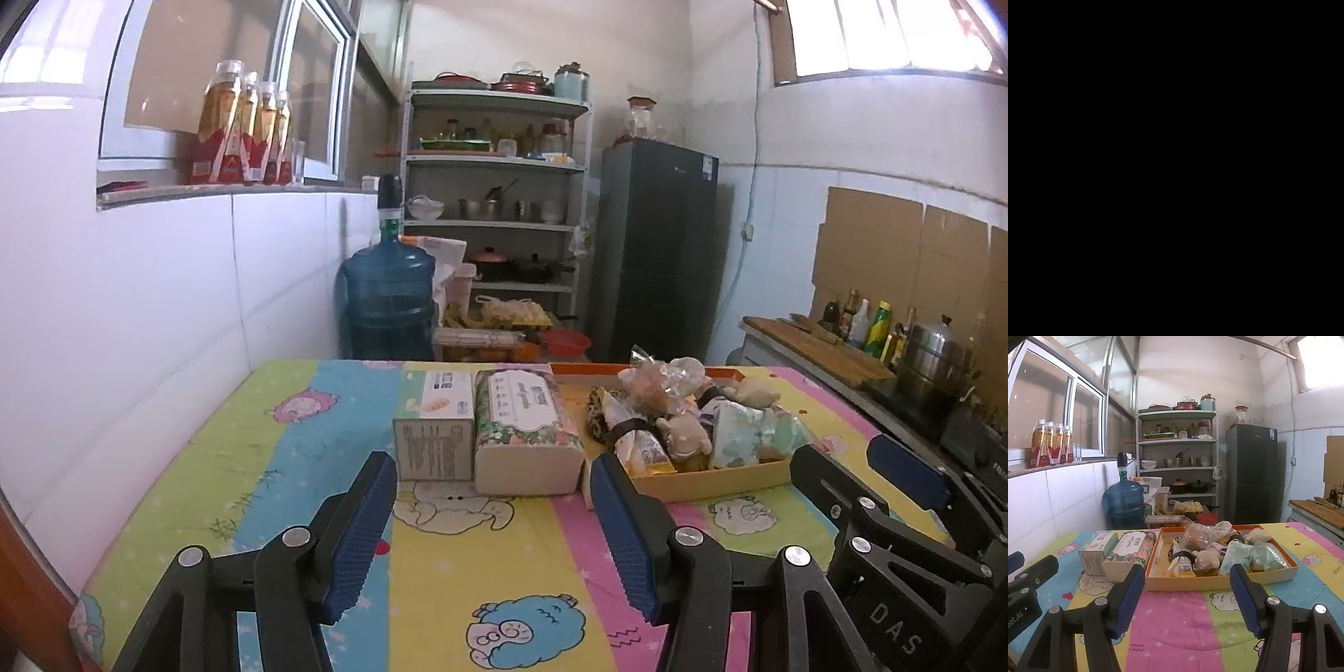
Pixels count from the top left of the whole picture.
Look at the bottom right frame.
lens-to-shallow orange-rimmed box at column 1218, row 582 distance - 0.27 metres
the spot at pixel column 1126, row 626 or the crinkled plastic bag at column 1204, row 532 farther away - the crinkled plastic bag at column 1204, row 532
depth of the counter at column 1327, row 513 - 0.82 metres
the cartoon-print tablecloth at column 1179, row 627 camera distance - 0.20 metres
